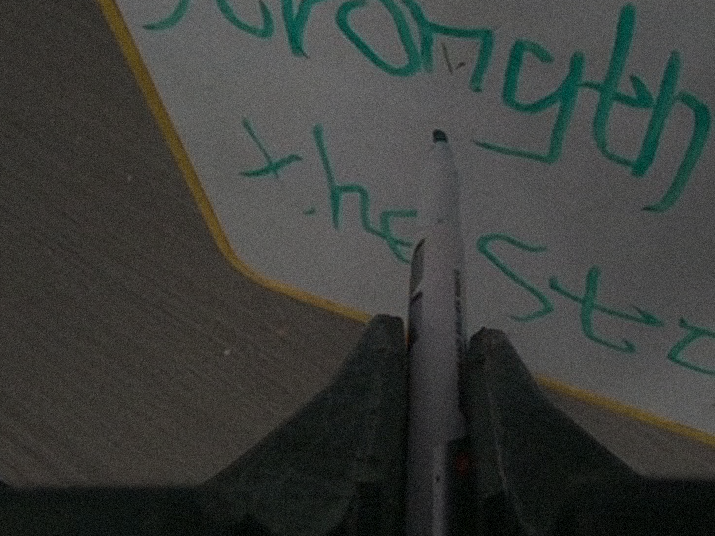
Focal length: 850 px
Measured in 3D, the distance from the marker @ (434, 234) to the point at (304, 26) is 9.0 centimetres.
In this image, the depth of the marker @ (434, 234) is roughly 15.6 centimetres.
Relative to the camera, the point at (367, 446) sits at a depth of 9.2 centimetres.
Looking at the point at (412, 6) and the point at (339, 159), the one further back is the point at (339, 159).
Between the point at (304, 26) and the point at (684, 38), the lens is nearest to the point at (684, 38).
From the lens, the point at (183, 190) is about 40.4 centimetres away.
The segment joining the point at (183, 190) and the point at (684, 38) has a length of 27.9 centimetres.
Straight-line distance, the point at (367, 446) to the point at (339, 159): 18.0 centimetres.
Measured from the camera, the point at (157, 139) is 40.8 centimetres away.
